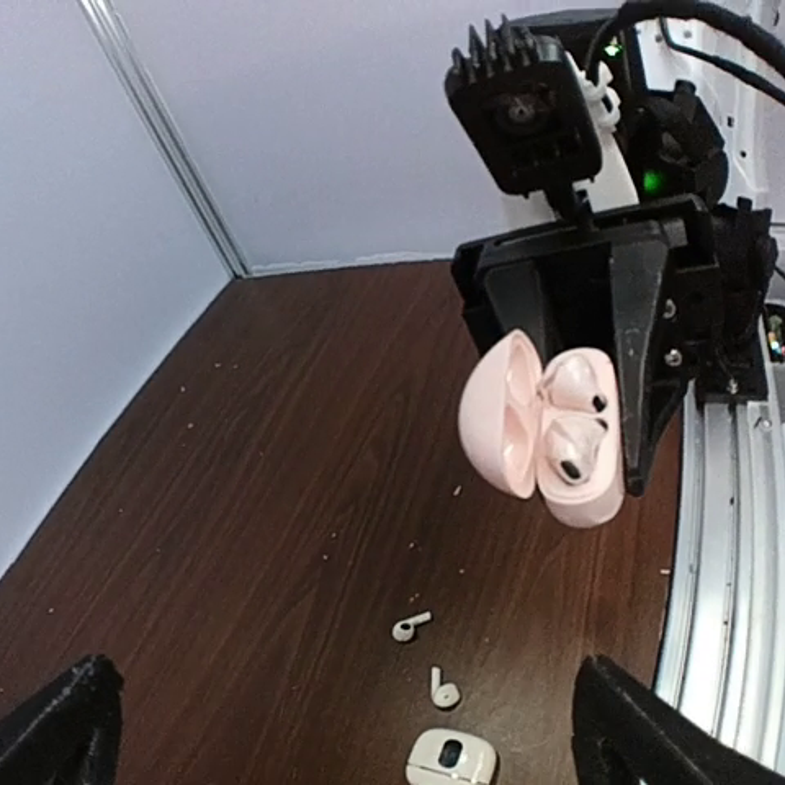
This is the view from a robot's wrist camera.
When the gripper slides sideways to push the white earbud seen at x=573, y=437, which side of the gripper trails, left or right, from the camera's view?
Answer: left
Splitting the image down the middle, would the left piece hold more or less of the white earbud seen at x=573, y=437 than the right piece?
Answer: less
